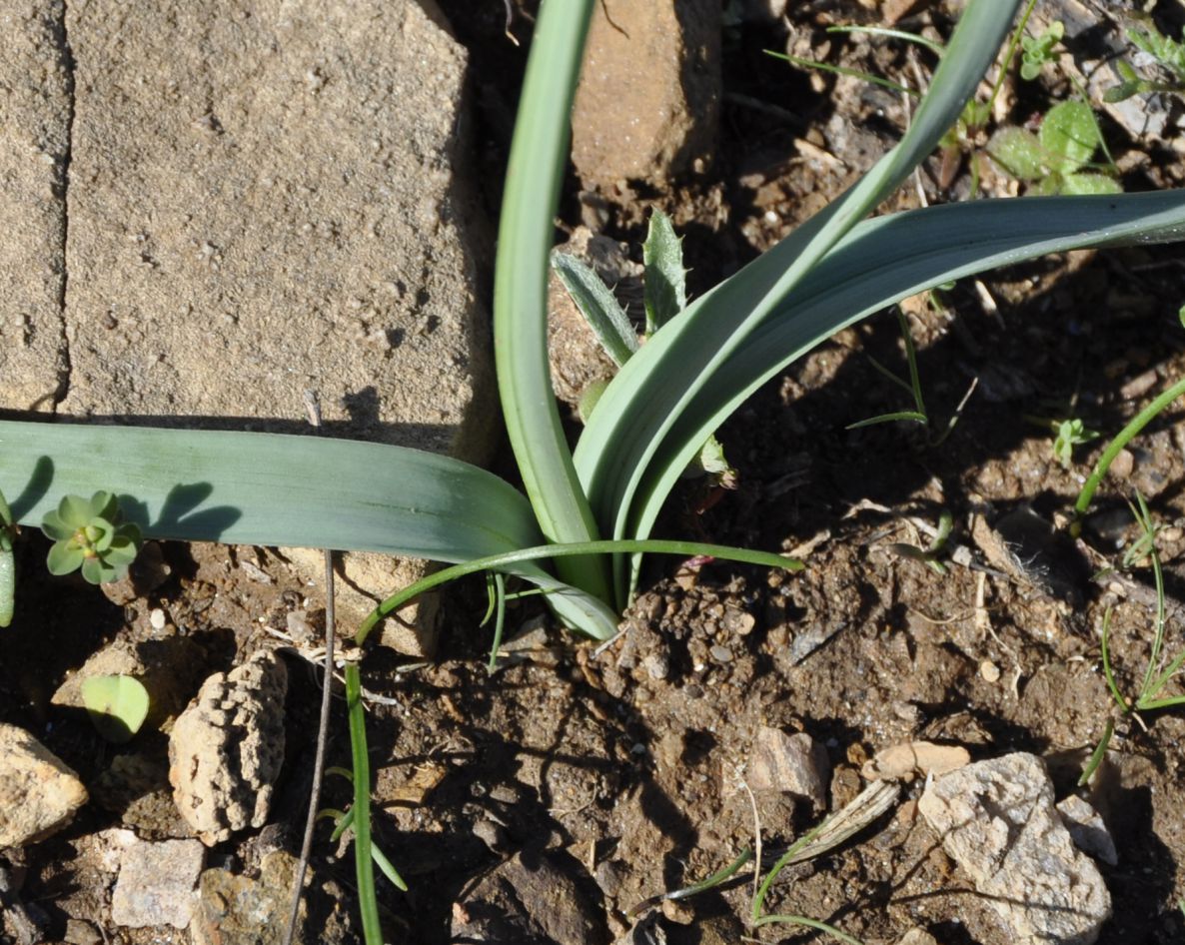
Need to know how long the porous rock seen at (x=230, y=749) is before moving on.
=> 0.041 m.
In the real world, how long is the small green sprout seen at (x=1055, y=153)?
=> 0.034 m.
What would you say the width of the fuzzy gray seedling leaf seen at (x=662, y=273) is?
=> 0.009 m.
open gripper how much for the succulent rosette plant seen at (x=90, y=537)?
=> 0.019 m.
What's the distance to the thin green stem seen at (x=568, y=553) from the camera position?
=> 0.317 m.
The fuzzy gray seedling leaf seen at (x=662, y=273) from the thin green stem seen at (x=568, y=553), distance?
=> 0.067 m.
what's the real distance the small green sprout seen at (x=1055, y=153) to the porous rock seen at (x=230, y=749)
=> 0.249 m.
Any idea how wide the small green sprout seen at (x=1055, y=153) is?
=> 0.024 m.
